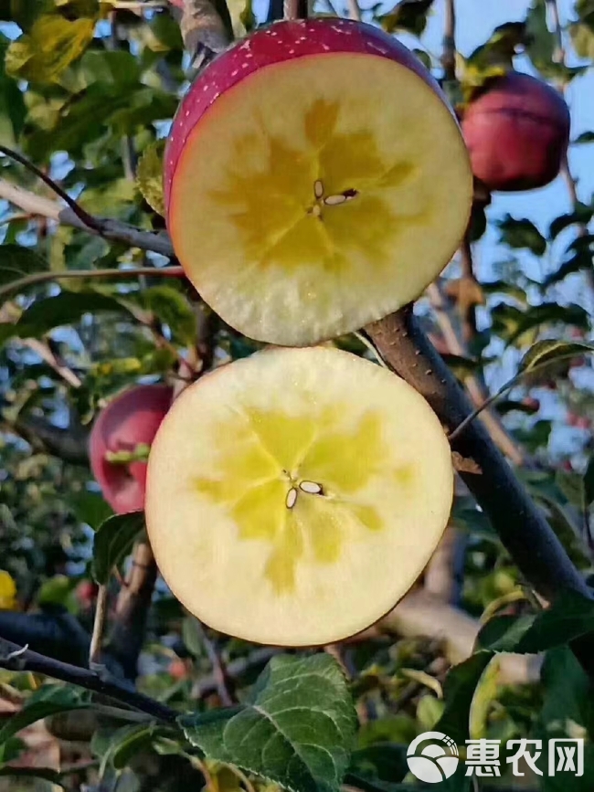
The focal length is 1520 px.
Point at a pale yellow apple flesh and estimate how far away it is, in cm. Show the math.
Position in the image: (296, 495)
Endpoints: (164, 577), (433, 413)
Span in the image = √((433 - 164)² + (577 - 413)²) = 315 px
Real span ≈ 9.5 cm
Distance = focal length × real span / span in the image = 1520 × 9.5 / 315 = 45.8 cm
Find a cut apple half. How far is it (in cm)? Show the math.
Position in the image: (315, 181)
Endpoints: (266, 340), (362, 25)
Span in the image = √((362 - 266)² + (340 - 25)²) = 329 px
Real span ≈ 9.2 cm
Distance = focal length × real span / span in the image = 1520 × 9.2 / 329 = 42.5 cm
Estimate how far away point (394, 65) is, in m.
0.407
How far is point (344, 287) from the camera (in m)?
0.434
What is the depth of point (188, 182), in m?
0.418
